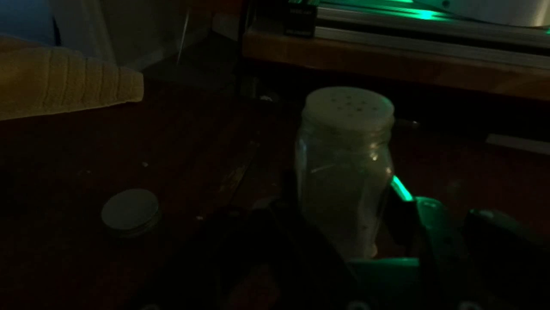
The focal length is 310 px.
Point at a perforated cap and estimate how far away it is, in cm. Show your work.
Position in the image: (354, 109)
Endpoints: (306, 104), (393, 113)
Size in pixels = sqrt((393 - 306)^2 + (113 - 104)^2) = 87 px
Actual size: about 3.8 cm
Depth = focal length * actual size / size in pixels = 310 * 3.8 / 87 = 13.5 cm
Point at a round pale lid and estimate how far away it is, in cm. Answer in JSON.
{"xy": [130, 209], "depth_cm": 25.3}
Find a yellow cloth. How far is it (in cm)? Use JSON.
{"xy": [54, 81], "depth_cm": 39.1}
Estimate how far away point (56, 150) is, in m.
0.317
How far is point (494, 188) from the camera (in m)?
0.310
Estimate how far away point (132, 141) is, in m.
0.334
